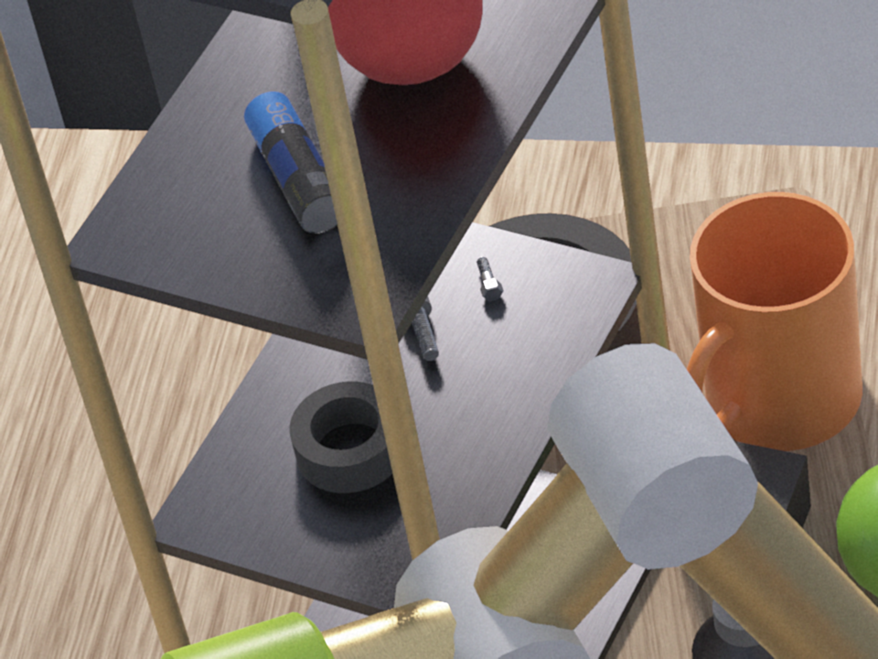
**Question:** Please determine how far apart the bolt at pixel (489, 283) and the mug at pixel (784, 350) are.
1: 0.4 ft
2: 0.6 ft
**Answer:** 2: 0.6 ft

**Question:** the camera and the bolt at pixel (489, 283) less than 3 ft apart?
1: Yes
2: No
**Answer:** 2: No

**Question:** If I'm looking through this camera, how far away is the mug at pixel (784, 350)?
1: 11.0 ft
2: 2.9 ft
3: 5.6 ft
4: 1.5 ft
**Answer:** 3: 5.6 ft

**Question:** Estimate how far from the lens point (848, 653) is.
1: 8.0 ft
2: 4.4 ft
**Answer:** 2: 4.4 ft

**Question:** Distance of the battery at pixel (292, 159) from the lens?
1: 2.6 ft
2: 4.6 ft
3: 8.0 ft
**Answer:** 2: 4.6 ft

